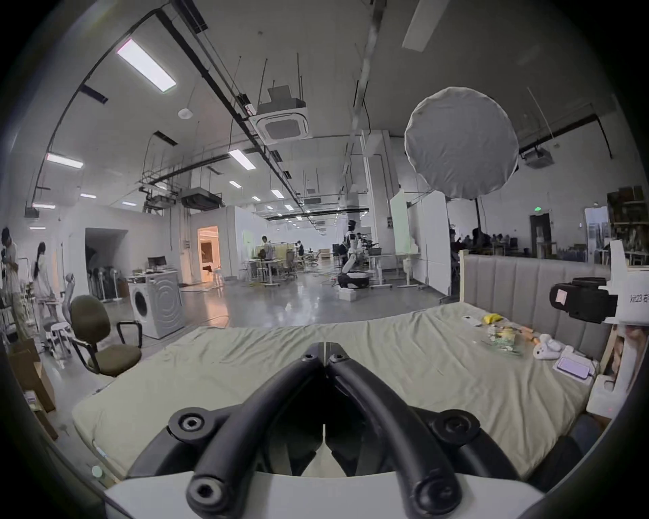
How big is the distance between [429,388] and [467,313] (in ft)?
2.439

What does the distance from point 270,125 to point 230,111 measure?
83.4 centimetres

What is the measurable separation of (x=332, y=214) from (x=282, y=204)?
7.497 feet

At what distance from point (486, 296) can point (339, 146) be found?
7435 mm

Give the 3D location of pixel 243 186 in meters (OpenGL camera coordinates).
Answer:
(-3.685, 3.330, -7.806)

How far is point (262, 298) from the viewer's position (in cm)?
421.8

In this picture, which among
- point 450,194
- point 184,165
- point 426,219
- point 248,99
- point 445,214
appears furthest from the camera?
point 184,165

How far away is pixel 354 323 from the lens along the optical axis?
1.160m

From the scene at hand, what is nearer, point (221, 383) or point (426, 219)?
point (221, 383)

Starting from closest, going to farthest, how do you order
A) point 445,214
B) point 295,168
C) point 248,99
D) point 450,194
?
point 450,194 < point 445,214 < point 248,99 < point 295,168

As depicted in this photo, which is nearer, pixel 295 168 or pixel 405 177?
pixel 405 177

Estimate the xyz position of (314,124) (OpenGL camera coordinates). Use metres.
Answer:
(-0.353, 4.537, -5.378)

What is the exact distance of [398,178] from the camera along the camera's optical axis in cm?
620.1

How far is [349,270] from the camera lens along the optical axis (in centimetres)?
450.3

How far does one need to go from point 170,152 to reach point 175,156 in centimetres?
32.7

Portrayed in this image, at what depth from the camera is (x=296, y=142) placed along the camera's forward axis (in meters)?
6.352

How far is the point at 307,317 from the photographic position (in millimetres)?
2798

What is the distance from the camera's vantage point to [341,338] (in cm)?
96.9

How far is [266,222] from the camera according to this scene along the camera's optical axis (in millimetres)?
8215

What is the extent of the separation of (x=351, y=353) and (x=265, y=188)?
8375 millimetres

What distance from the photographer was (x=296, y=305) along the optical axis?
342.5 cm

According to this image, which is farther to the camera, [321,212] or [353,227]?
[321,212]

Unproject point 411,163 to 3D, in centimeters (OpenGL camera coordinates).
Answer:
(64.9, 72.1, -122.7)
